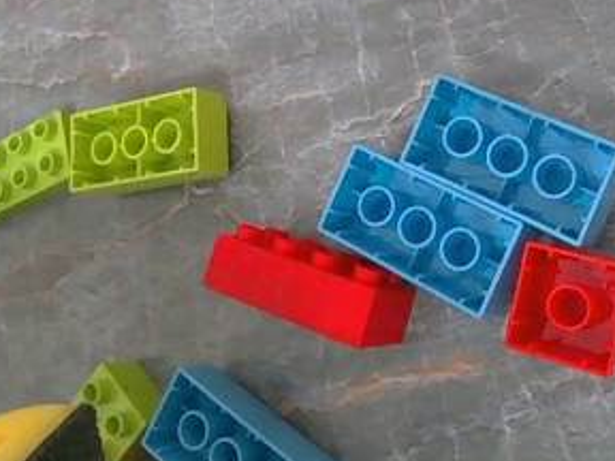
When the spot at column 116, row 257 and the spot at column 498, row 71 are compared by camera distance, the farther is the spot at column 116, row 257.
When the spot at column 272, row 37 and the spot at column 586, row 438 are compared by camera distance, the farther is the spot at column 272, row 37.
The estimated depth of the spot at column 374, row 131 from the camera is 29.8 centimetres.
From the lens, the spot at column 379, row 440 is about 29.0 centimetres away.
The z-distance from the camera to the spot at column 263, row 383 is 31.5 centimetres.
